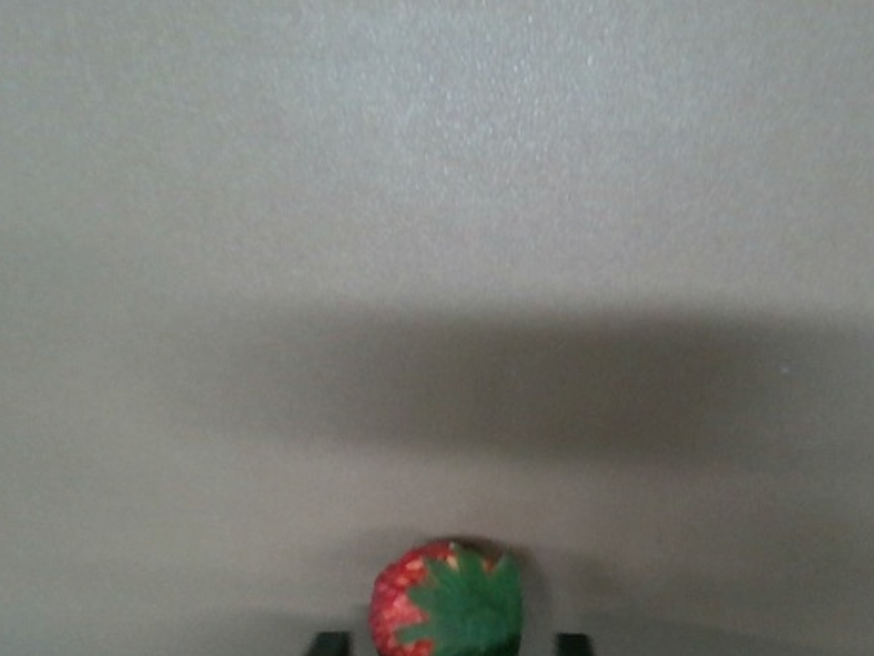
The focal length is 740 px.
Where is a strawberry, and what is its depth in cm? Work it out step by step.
Location: (445, 620)
Edges: (369, 617), (521, 617)
Size in pixels = 521 - 369 = 152 px
True size ~ 3.1 cm
Distance from the camera = focal length * true size / size in pixels = 740 * 3.1 / 152 = 15.1 cm
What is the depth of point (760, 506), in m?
0.16
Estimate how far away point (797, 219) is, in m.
0.14
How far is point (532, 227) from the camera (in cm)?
14.7
